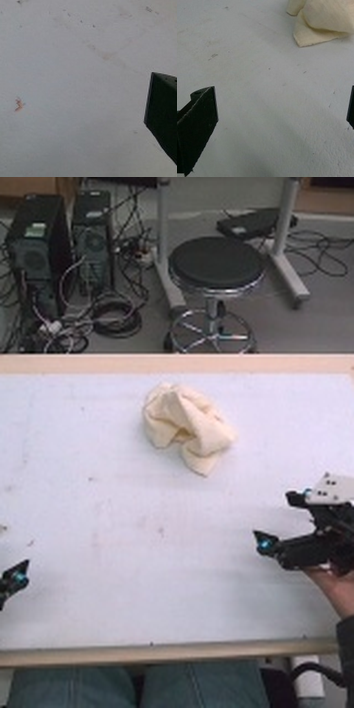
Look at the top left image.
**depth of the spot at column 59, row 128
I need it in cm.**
~17.4 cm.

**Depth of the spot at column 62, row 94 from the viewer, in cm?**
~19.2 cm.

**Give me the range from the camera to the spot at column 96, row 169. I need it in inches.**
~6.4 in.

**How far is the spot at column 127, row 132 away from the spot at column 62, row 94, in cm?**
~5.5 cm.

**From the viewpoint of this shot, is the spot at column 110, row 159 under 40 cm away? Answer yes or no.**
Yes.

